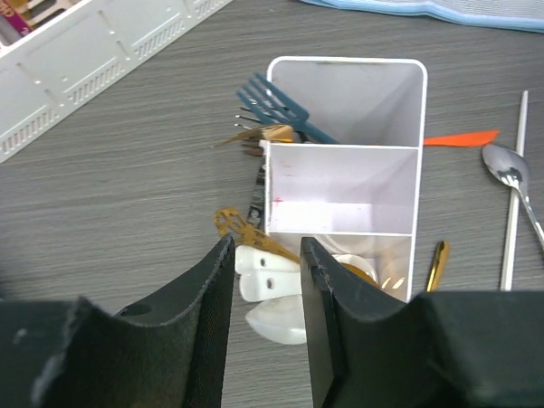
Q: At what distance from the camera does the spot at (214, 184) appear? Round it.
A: 33 cm
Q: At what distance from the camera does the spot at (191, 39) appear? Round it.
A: 39 cm
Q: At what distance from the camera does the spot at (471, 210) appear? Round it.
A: 32 cm
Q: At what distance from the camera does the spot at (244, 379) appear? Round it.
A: 28 cm
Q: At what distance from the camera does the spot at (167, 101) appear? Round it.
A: 36 cm
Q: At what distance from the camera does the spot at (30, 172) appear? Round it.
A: 34 cm
